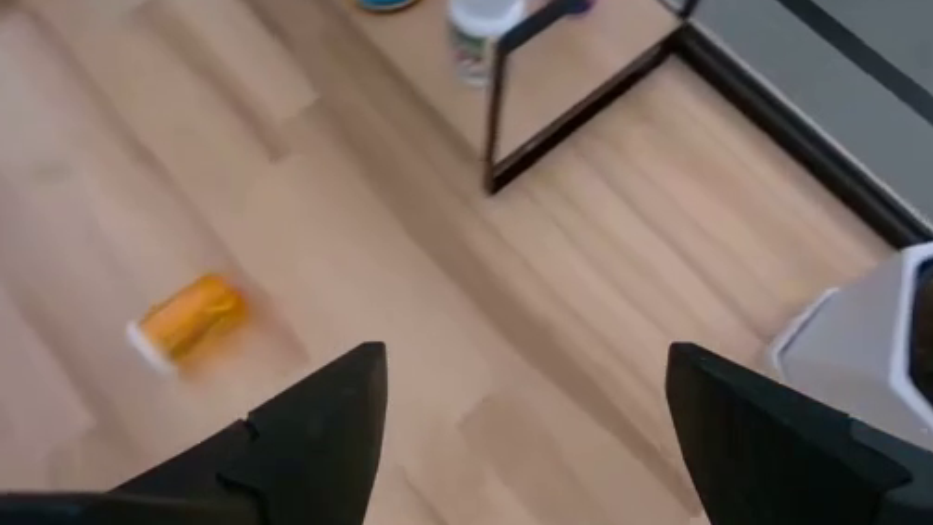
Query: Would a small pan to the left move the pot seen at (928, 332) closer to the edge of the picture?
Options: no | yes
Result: yes
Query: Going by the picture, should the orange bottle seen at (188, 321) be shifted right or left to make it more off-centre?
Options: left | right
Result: left
